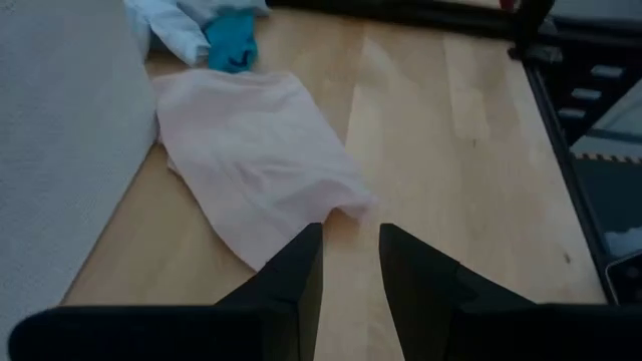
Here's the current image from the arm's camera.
Less than 50 centimetres between the lens and point (92, 296)?
Yes.
camera to point (437, 318) longer than camera to point (360, 154)?
No.
Could you estimate how far point (220, 33) is from the camera? (Unit: cm) Just the number.
46.4
the depth at point (304, 72)? (Unit: cm) Just the number.
44.6
Which is the far one, point (191, 58) or point (537, 46)?
point (537, 46)
